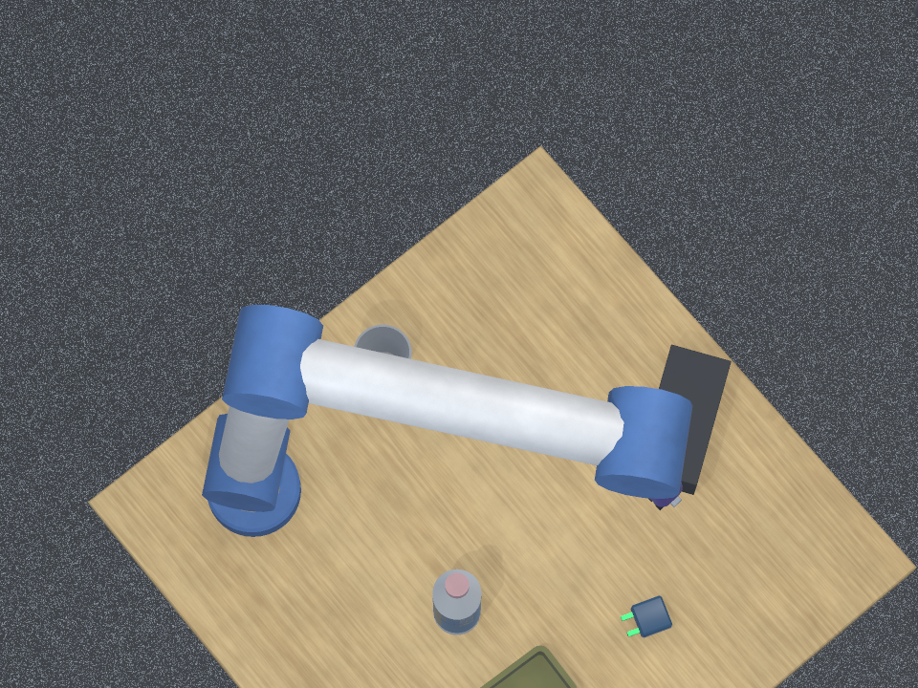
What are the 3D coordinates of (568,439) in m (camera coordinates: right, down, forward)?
(0.119, 0.104, 3.226)

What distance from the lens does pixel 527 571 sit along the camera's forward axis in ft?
12.617

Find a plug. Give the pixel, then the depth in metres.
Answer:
[649, 617], 3.812 metres

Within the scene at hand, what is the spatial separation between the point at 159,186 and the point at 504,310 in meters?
1.054

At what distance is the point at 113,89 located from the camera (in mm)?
4866

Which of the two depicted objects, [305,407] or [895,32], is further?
[895,32]

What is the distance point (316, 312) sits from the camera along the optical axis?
4759 millimetres

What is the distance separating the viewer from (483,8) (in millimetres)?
4907

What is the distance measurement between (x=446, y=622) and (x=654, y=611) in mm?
275

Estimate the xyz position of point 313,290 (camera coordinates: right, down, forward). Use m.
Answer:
(-0.235, -0.087, 4.770)

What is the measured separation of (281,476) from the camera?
384.5 centimetres

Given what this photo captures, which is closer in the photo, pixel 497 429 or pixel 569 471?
pixel 497 429

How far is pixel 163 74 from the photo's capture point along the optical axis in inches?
191.89

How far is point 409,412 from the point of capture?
126.79 inches

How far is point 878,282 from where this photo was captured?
15.664 feet

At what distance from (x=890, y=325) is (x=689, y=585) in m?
1.052

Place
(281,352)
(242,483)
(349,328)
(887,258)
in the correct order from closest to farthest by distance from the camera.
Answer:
(281,352), (242,483), (349,328), (887,258)

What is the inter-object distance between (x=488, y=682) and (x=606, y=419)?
25.95 inches
